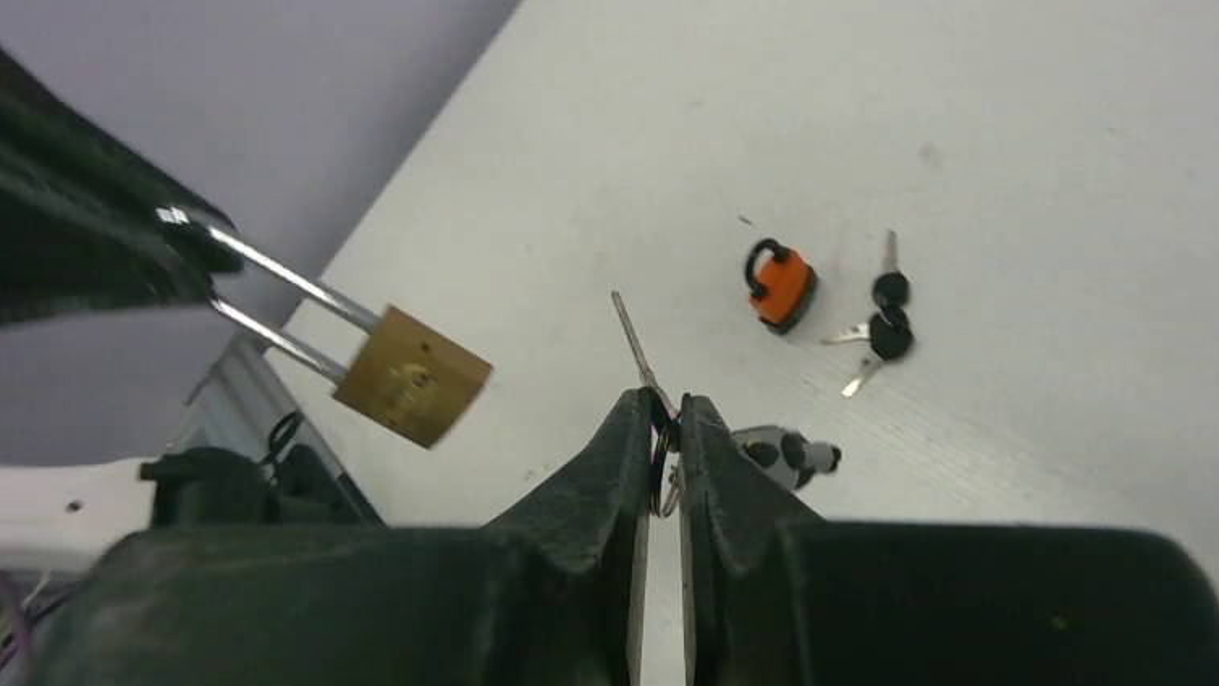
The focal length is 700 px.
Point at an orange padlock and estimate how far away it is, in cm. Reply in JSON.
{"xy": [781, 280], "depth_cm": 42.4}
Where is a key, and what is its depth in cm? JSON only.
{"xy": [891, 285], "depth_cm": 42.9}
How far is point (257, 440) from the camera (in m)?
0.660
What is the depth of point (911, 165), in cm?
46.0
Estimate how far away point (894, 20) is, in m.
0.509
